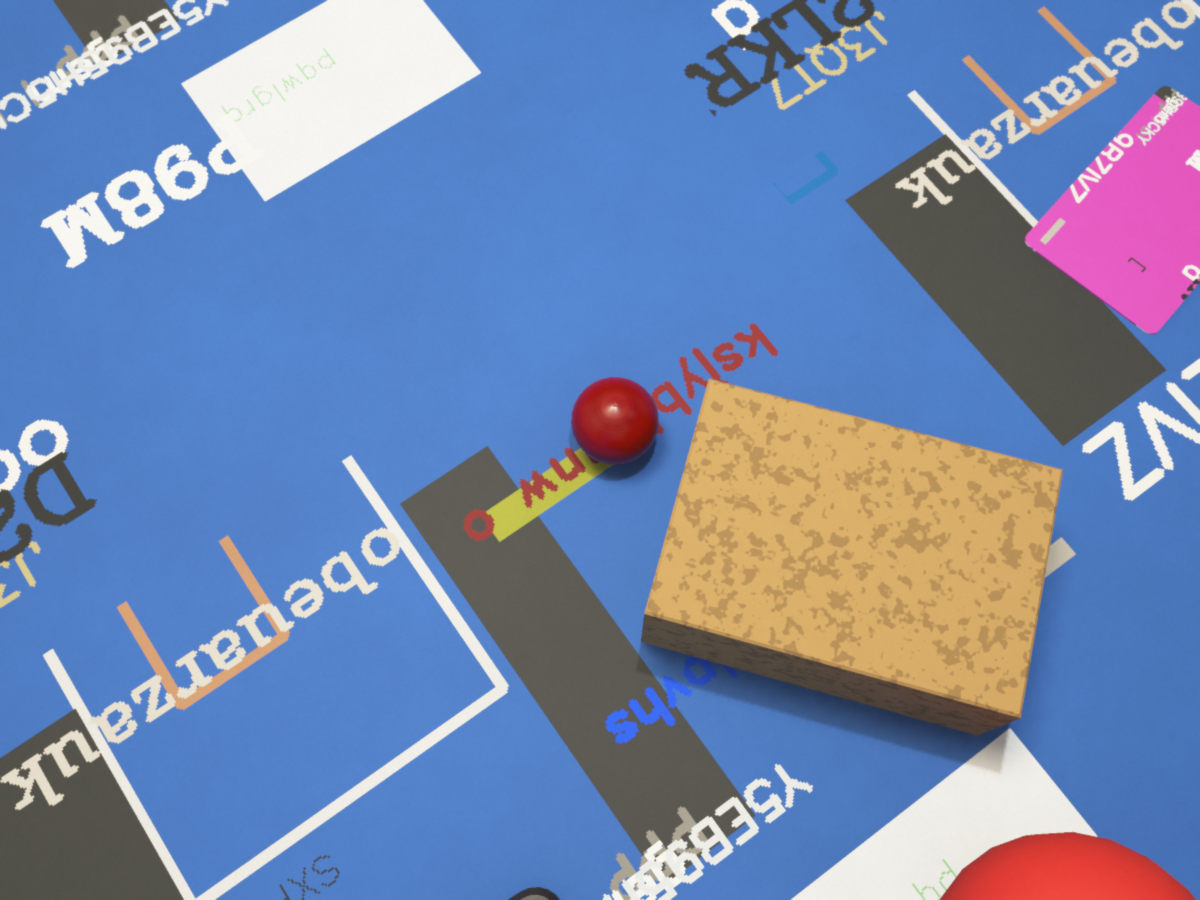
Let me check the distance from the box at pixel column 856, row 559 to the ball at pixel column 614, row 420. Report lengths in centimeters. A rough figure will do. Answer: 8 centimeters
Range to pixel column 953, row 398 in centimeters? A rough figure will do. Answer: 41 centimeters
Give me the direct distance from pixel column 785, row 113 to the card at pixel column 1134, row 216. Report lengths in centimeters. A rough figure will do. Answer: 13 centimeters
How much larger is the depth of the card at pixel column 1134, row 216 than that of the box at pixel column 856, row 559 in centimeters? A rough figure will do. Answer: 8 centimeters
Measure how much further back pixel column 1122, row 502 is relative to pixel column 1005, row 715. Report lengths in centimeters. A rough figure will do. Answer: 6 centimeters
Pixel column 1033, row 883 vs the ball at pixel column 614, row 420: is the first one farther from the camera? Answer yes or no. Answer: no
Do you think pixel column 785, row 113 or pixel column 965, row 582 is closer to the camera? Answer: pixel column 965, row 582
